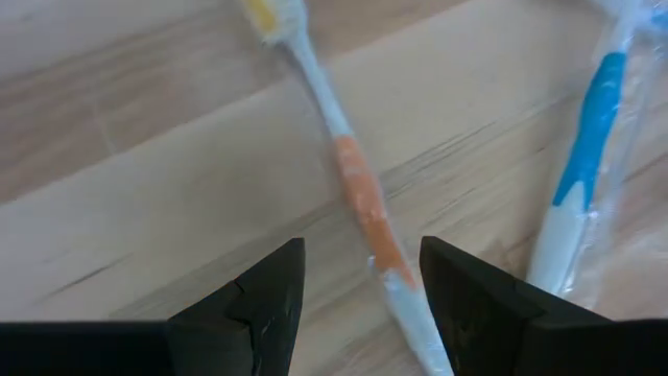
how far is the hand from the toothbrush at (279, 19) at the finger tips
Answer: It's 7.9 centimetres.
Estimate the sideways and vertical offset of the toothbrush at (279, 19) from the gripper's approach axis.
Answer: It's 2.8 centimetres to the left and 7.0 centimetres up in the gripper's frame.
